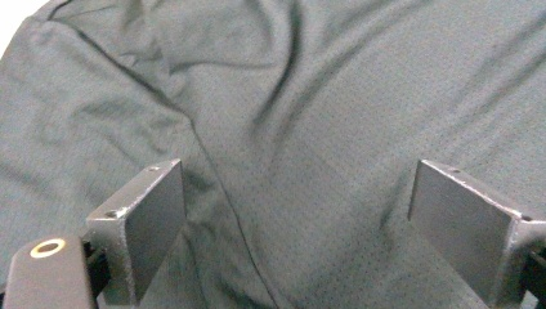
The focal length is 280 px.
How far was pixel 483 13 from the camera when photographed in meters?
0.161

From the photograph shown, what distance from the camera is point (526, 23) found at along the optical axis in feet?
0.513
